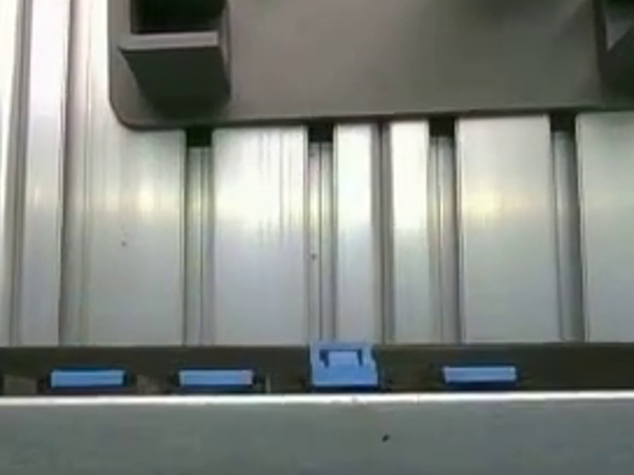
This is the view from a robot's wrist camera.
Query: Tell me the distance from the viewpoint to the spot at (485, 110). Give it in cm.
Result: 30.0
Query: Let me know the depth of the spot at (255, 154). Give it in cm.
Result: 30.1
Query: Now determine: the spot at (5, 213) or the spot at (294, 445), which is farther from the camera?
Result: spot at (5, 213)
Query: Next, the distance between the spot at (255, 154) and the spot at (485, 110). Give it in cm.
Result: 7.6
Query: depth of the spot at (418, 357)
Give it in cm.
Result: 27.5
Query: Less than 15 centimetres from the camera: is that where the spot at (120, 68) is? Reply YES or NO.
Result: NO
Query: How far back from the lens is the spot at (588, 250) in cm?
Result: 29.4
